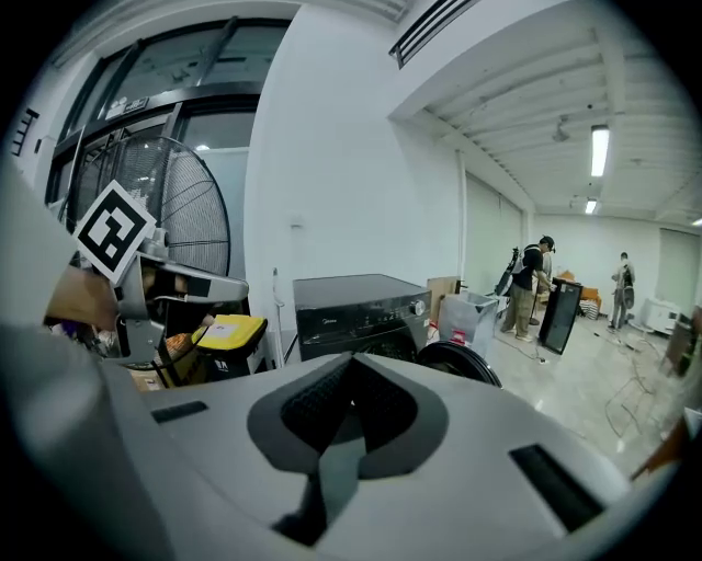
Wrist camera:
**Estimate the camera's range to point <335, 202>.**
approximately 49.6 in

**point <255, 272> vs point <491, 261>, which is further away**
point <491, 261>

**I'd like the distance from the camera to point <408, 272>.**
approximately 65.7 in

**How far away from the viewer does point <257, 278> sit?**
approximately 43.7 in

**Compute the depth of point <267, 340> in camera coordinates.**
approximately 45.9 in

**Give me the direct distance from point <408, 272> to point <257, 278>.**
approximately 54.6 in

